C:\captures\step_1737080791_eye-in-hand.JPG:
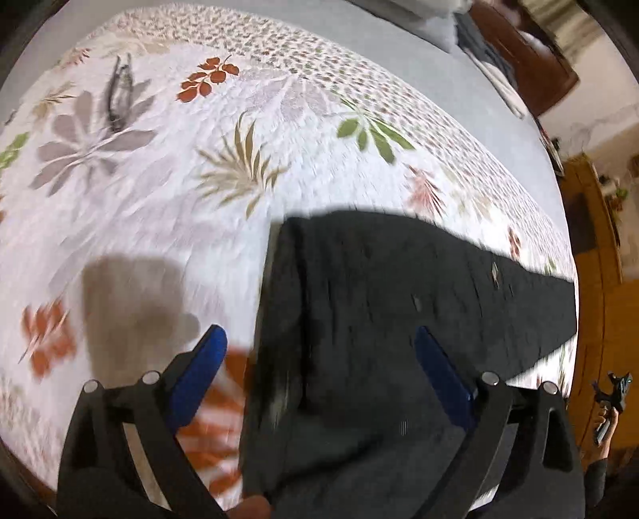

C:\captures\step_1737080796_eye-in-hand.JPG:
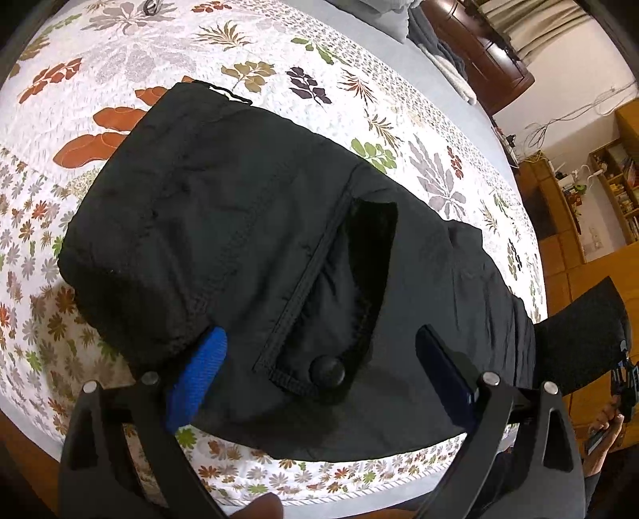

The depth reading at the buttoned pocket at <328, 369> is 122 mm.
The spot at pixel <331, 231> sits 145 mm from the camera.
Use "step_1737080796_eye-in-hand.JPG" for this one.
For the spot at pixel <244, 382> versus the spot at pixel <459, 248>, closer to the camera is the spot at pixel <244, 382>.
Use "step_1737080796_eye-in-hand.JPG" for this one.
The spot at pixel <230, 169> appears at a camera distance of 113 mm.
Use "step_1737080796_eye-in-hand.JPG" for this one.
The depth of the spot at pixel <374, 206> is 150 mm.
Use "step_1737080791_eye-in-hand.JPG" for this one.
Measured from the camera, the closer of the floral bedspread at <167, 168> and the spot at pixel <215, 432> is the spot at pixel <215, 432>.
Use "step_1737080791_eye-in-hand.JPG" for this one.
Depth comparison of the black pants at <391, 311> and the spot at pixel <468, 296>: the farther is the spot at pixel <468, 296>.
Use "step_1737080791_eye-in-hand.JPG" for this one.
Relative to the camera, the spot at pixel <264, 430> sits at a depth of 167 mm.
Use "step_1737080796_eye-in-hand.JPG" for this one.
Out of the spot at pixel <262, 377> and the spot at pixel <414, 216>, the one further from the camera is the spot at pixel <414, 216>.
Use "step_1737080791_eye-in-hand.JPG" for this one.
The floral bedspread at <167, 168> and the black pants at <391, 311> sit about 259 mm from each other.
